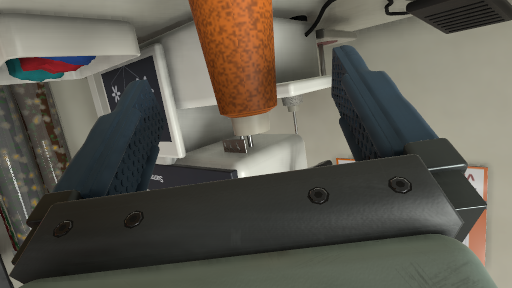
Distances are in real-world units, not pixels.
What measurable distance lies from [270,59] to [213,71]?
3.2cm

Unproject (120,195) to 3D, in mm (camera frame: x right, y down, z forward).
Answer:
(-35, 13, 72)

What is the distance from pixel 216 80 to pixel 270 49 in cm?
3.4

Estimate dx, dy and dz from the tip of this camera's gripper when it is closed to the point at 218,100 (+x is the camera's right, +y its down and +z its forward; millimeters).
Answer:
(-14, 6, 10)

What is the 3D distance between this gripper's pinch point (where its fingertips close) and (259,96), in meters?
0.011

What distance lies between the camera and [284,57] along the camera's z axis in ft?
1.142

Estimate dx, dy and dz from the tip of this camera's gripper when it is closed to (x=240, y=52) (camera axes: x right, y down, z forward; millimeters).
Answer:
(-1, -16, -7)

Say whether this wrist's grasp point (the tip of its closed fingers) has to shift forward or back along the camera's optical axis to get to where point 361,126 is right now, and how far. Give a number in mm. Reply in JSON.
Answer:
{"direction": "back", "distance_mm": 43}

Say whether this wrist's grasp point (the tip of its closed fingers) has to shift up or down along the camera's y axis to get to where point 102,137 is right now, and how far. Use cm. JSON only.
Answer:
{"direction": "down", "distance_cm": 2.8}

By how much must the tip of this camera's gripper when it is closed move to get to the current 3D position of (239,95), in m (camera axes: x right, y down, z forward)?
(-0.002, 0.005, 0.000)

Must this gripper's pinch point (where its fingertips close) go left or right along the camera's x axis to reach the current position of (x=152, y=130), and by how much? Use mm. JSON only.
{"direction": "left", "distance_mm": 45}

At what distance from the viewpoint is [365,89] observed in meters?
0.107

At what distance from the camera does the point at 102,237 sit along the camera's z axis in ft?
0.207

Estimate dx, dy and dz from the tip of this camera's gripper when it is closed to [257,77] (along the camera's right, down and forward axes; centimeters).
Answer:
(0.8, -0.5, -0.1)

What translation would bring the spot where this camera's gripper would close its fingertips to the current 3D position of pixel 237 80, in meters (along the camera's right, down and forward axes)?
(-0.002, -0.003, -0.002)

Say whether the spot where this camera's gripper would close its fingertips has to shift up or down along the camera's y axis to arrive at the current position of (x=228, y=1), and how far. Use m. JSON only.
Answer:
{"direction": "up", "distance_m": 0.039}

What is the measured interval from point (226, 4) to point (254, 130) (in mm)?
67

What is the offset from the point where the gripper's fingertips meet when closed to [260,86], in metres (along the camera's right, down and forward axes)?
(0.010, 0.000, 0.001)

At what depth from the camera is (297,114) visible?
2.660 ft

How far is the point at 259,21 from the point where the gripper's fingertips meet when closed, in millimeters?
34
